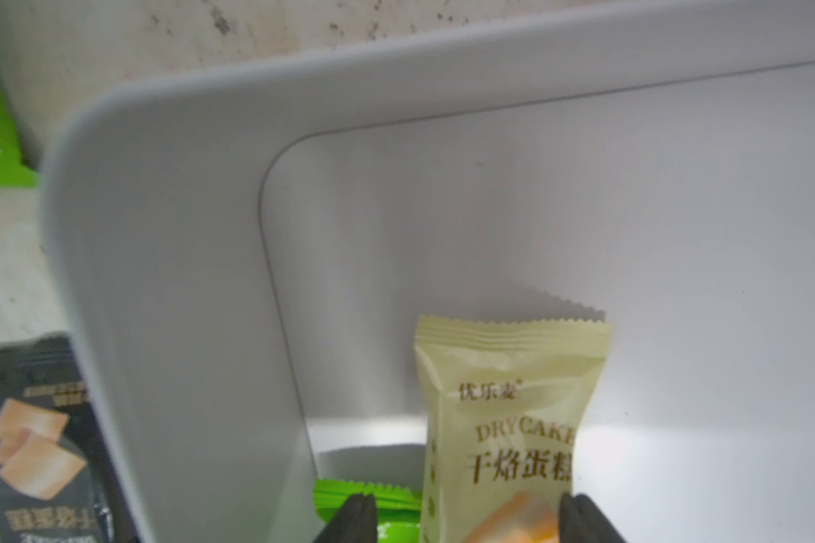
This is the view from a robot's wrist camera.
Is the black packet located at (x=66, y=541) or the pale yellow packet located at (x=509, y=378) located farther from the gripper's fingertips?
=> black packet
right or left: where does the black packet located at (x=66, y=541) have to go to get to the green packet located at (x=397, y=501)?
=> right
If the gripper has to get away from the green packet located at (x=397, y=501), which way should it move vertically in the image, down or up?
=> up
